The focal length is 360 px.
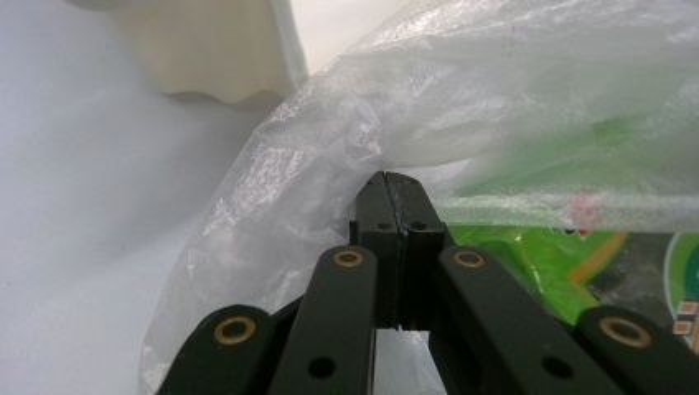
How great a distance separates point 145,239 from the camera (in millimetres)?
109

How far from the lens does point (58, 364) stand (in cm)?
9.5

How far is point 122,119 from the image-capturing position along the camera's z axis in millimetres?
121

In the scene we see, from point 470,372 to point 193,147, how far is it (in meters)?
0.106

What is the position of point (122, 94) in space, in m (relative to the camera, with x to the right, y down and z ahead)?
(-0.079, -0.036, 0.124)

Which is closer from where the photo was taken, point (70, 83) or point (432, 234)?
point (432, 234)

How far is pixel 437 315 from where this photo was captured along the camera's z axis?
0.079 m

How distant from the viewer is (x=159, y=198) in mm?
114

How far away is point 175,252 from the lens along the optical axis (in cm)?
10.5

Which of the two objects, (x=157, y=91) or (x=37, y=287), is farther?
(x=157, y=91)

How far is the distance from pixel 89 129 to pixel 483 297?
13.0 cm

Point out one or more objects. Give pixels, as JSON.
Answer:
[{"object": "clear plastic bag", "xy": [513, 107]}]

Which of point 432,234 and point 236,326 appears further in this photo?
point 432,234

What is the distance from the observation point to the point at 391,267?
0.081 m

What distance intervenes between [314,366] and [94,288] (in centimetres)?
8.7

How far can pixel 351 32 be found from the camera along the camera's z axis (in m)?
0.140

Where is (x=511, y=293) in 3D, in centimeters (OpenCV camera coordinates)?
(2.9, 1.7, 6.4)

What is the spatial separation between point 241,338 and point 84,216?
8.4 cm
